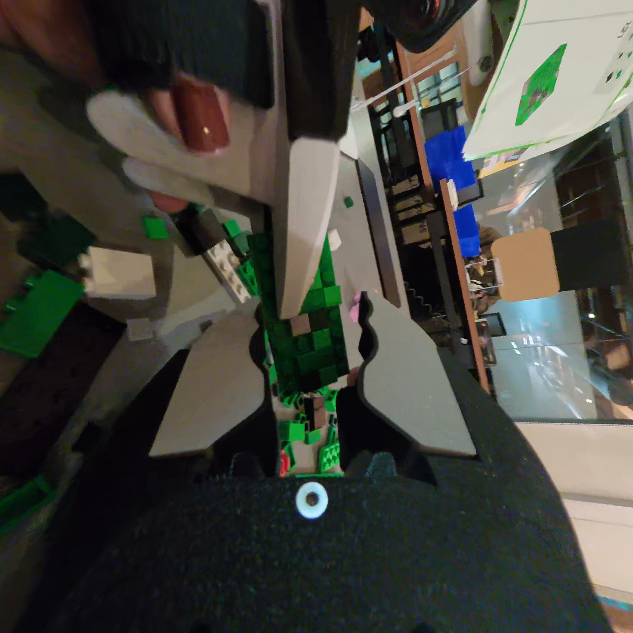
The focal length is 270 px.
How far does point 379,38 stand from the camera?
1.506 meters

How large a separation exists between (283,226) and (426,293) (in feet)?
5.469

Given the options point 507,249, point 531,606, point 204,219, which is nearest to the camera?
point 531,606

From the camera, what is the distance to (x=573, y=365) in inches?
119.45

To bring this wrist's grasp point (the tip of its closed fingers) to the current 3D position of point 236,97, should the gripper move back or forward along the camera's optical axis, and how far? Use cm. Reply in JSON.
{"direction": "back", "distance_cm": 7.6}

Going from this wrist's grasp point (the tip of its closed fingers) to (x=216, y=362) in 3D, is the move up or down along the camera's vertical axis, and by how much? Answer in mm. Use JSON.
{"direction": "down", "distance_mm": 24}

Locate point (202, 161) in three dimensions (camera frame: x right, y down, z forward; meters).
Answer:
(-0.031, -0.042, 0.072)

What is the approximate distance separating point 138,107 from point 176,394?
0.073 m

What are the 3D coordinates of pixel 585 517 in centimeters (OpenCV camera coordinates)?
(320.3, 239.5, 315.9)

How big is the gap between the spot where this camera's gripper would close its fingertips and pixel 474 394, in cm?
8.9

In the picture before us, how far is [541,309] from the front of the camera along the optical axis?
121.36 inches

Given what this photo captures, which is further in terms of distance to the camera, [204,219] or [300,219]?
[204,219]

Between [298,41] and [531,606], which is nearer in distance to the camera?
[531,606]

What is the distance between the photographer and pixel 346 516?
4.8 cm

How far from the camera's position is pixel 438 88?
9.677ft

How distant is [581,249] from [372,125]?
4.994ft

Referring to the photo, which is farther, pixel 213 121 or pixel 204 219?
pixel 204 219

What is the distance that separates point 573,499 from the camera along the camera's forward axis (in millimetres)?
3157

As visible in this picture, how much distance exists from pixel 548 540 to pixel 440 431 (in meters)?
0.024

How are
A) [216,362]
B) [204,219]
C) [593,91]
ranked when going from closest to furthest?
[216,362], [204,219], [593,91]

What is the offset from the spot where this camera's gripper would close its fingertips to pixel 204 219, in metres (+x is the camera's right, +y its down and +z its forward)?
(-0.054, -0.039, -0.012)

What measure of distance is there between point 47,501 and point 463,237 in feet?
5.818

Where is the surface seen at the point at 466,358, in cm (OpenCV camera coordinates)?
(86.2, 24.0, 152.8)

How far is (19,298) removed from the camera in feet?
0.241

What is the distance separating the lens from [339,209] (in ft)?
1.017

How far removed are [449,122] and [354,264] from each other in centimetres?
243.9

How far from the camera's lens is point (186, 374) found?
8.1 cm
